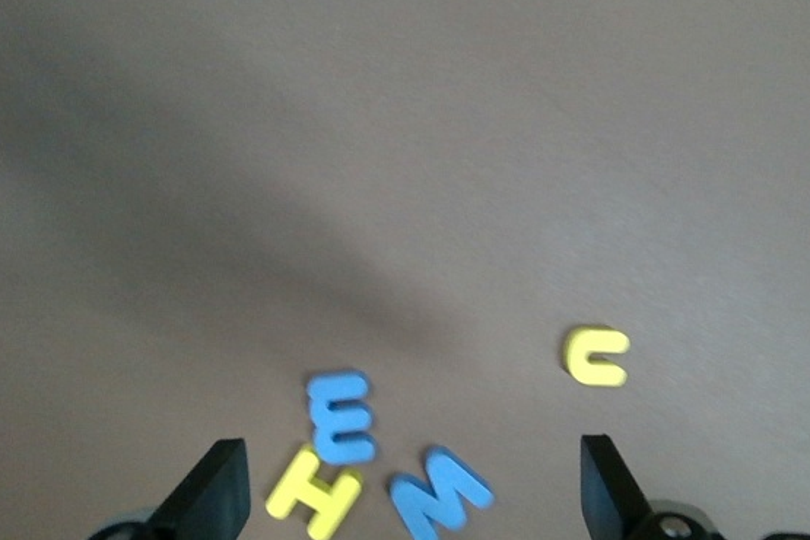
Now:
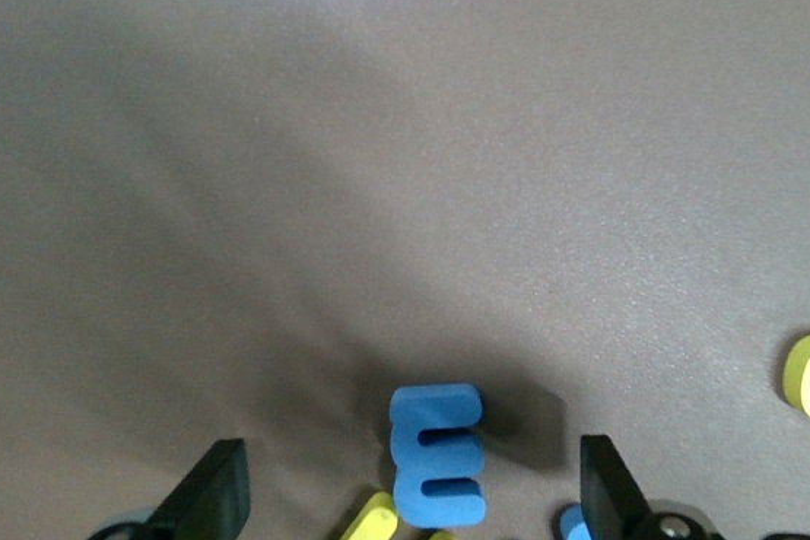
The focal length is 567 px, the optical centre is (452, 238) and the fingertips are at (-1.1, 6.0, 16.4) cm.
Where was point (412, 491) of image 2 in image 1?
[326, 440]
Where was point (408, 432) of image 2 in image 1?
[320, 403]
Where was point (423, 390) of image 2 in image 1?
[329, 376]
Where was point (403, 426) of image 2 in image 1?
[317, 399]
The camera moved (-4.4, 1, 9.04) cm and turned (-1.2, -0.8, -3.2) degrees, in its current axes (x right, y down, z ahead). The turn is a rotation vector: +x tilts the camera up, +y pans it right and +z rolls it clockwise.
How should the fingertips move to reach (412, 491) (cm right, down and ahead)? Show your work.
In image 1: (326, 440)
Lens distortion: small
With the camera's turn undone = (326, 440) rotated by (1.2, 0.8, 3.2) degrees = (325, 419)
Parallax in x = 325 − 412 = -87 px
Pixels from centre = 325 − 452 = -127 px
Depth = (focal length × move right − pixels from centre × move ahead) / parallax = (567 × (-4.4) − (-127) × 9.04) / (-87) = (-2494.8 − (-1148.08)) / (-87) = -1346.72 / (-87) = 15.5 cm
Right of the camera = (x − centre x) × depth / focal length = (412 − 452) × 15.5 / 567 = -1.1 cm
Down from the camera = (y − centre y) × depth / focal length = (491 − 238) × 15.5 / 567 = 6.9 cm
From the fingertips = (right, down, depth) − fingertips = (-1.1, 6.9, 15.5) − (-1.1, 6.0, 16.4) = (0.0, 0.9, -0.9) cm
Would closing now pinch that exact spot? yes
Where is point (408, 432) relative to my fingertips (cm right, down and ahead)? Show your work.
In image 1: (320, 403)
Lens distortion: small
With the camera's turn undone = (320, 403) rotated by (1.2, 0.8, 3.2) degrees = (320, 382)
Parallax in x = 320 − 408 = -88 px
Pixels from centre = 320 − 452 = -132 px
Depth = (focal length × move right − pixels from centre × move ahead) / parallax = (567 × (-4.4) − (-132) × 9.04) / (-88) = (-2494.8 − (-1193.28)) / (-88) = -1301.52 / (-88) = 14.8 cm
Right of the camera = (x − centre x) × depth / focal length = (408 − 452) × 14.8 / 567 = -1.1 cm
Down from the camera = (y − centre y) × depth / focal length = (432 − 238) × 14.8 / 567 = 5.1 cm
From the fingertips = (right, down, depth) − fingertips = (-1.1, 5.1, 14.8) − (-1.1, 6.0, 16.4) = (0.0, -0.9, -1.6) cm
Would closing now pinch that exact spot? maybe
